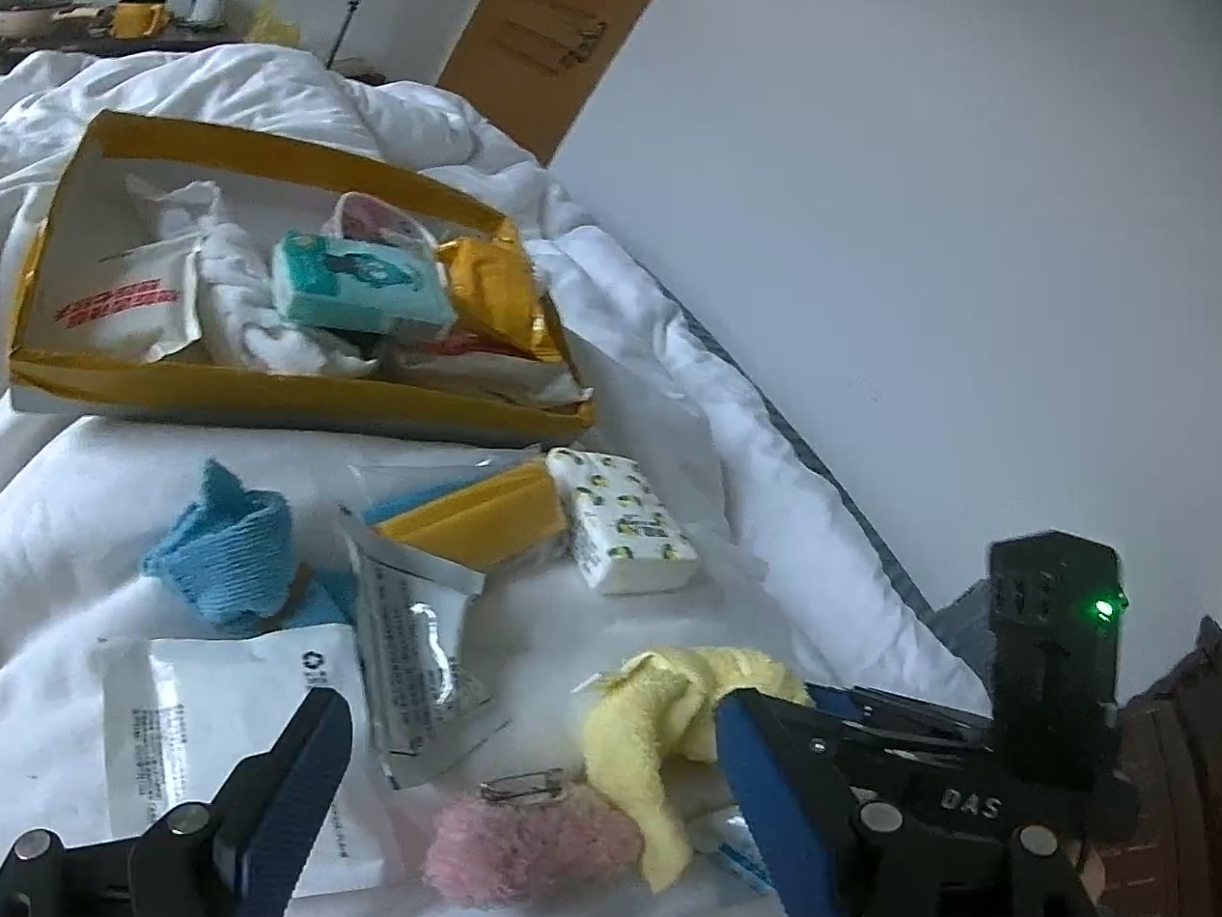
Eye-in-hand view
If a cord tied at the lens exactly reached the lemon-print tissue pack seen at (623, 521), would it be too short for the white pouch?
No.
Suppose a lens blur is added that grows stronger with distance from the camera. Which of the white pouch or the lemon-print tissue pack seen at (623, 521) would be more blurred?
The lemon-print tissue pack.
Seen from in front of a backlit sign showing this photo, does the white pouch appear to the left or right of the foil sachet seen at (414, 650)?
Left.
